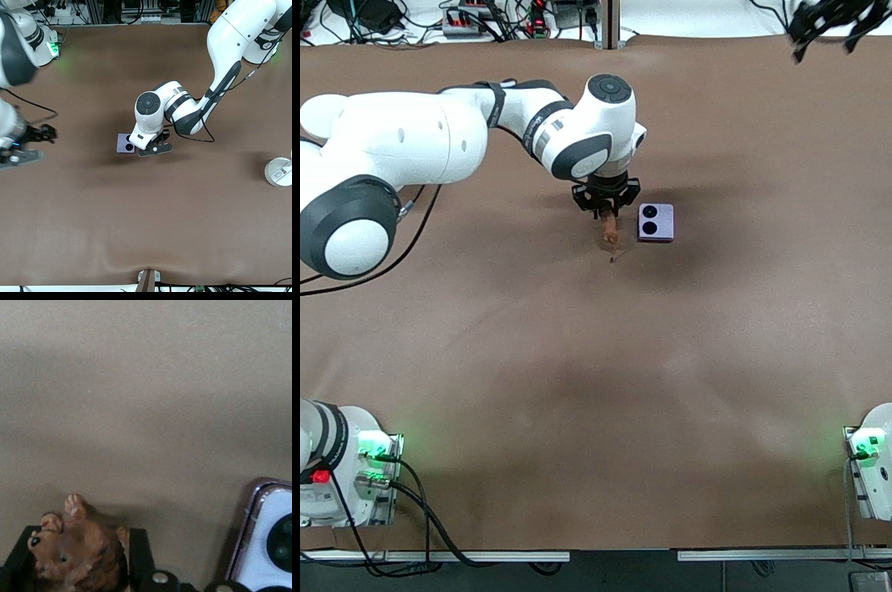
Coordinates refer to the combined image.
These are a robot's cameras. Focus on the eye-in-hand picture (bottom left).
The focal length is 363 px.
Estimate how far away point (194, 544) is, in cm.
18.2
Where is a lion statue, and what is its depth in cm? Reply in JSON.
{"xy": [76, 573], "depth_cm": 11.8}
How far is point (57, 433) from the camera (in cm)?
17.4
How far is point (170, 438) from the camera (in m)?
0.17
